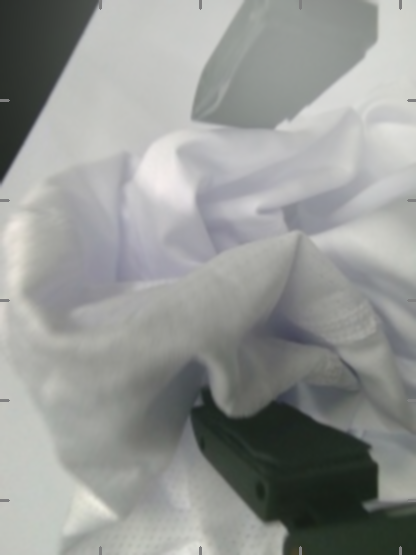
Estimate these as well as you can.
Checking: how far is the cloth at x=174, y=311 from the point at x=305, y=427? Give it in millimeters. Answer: 40
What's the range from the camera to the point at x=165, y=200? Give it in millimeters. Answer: 92
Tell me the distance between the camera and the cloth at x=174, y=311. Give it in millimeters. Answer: 66
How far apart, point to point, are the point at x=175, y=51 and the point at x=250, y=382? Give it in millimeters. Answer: 263
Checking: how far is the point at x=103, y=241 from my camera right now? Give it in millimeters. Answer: 96
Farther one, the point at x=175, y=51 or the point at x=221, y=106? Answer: point at x=175, y=51
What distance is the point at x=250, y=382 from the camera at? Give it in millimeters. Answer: 76
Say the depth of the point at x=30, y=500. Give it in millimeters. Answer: 243
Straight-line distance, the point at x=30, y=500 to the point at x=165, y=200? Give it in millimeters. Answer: 249
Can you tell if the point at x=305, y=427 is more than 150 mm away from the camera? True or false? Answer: false
